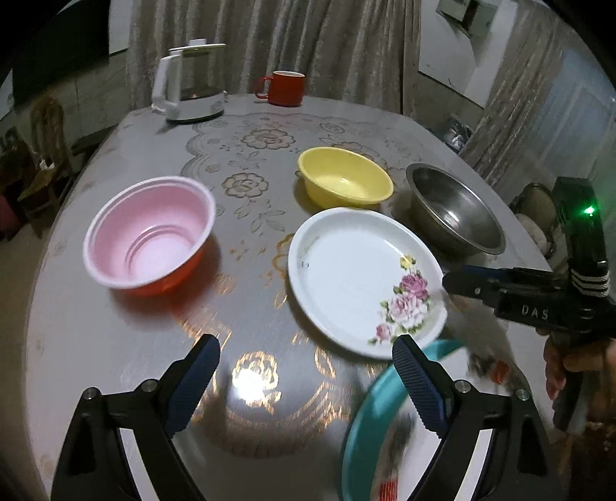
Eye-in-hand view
Prompt: Estimate depth: the white kettle located at (192, 81).
Response: Around 104.8 cm.

Prompt: Which is at a greater distance from the camera, the table located at (250, 269) or the yellow bowl located at (344, 181)?
Response: The yellow bowl.

Prompt: What is the distance between the camera and the teal-rimmed plate located at (369, 424)?
Response: Around 13.3 cm.

Prompt: depth of the steel bowl located at (454, 207)
Response: Around 31.5 cm.

